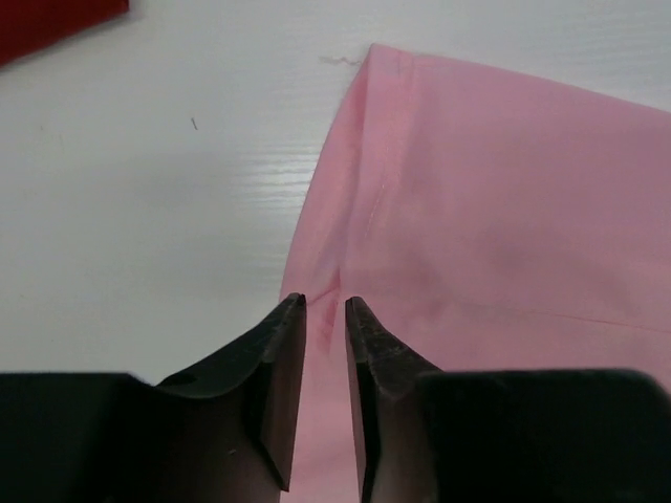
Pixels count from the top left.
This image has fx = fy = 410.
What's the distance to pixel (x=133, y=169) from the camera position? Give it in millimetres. 219 millimetres
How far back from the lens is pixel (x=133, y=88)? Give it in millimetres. 212 millimetres
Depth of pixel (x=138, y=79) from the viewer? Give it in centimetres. 21.0 centimetres
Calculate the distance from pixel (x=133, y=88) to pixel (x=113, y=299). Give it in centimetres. 11.7 centimetres
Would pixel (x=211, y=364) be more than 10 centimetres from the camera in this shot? Nope
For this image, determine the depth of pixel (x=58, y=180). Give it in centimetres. 23.0 centimetres
